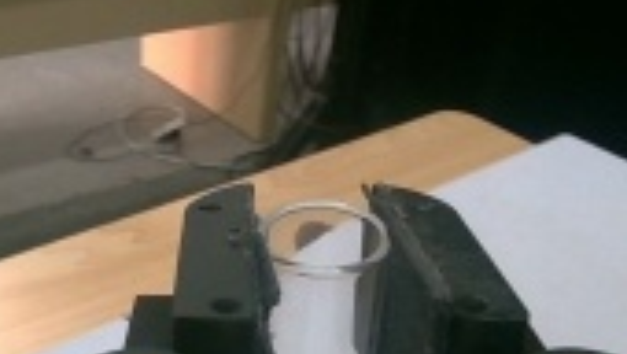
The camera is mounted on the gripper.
How far would I have to move to get from the point at column 175, row 53 to the point at column 234, row 293 in a straight line (centimeters)? No need to be exact. 223 cm.
In this picture, how far from the camera is the point at column 175, row 53 (centimeters)? No need to be exact. 226 cm.
Work out how far the point at column 234, row 248 is from the camera's viewpoint. (in centimeters) No need to be exact. 9 cm.
